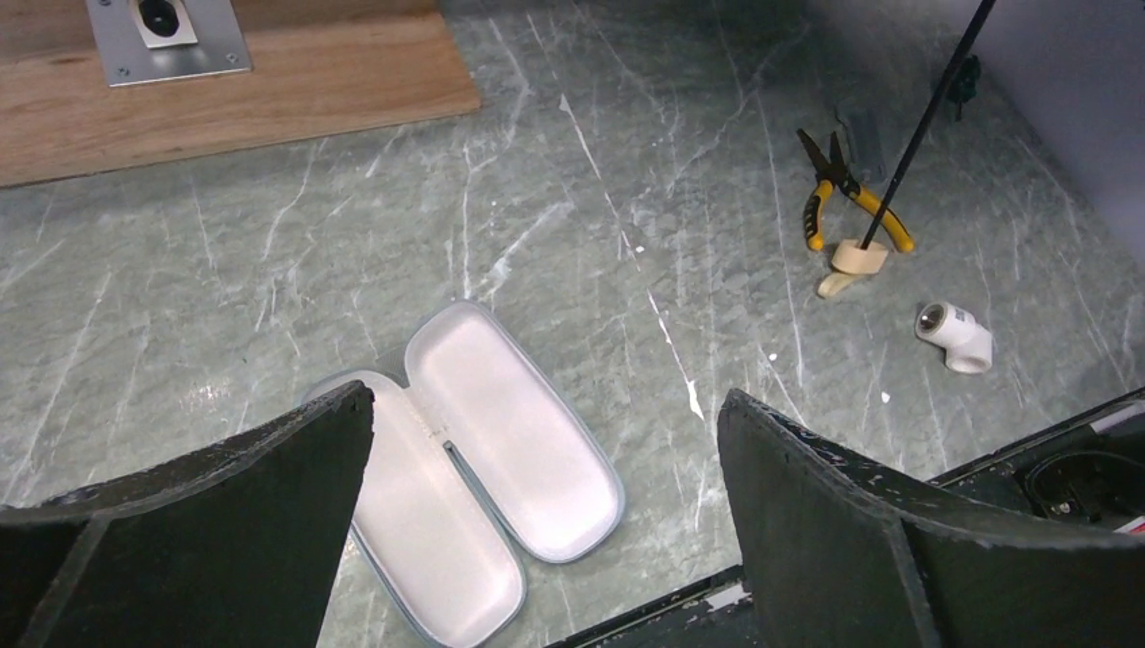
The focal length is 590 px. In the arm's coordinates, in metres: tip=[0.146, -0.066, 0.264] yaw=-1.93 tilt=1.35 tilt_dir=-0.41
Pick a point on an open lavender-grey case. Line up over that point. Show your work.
Open lavender-grey case: pixel (473, 474)
Spot straight below the gripper: (461, 523)
Gap right in the image ≈ 0.006 m
Gap up in the image ≈ 0.033 m
Image right, in the arm's axes = (cos(yaw), sin(yaw)) = (cos(-1.93), sin(-1.93)) = (-0.352, -0.936)
Image up, in the arm's axes = (-sin(yaw), cos(yaw)) = (0.936, -0.352)
Move = gap right × image right + gap up × image up = 0.006 × (-0.352, -0.936) + 0.033 × (0.936, -0.352) = (0.029, -0.017) m
Target = tip + move = (0.146, -0.066) + (0.029, -0.017) = (0.175, -0.083) m
Distance to move = √(0.029² + (-0.017)²) = 0.034 m
Lined up before the move (within 0.02 m)? 0.034 ≥ 0.02, so no
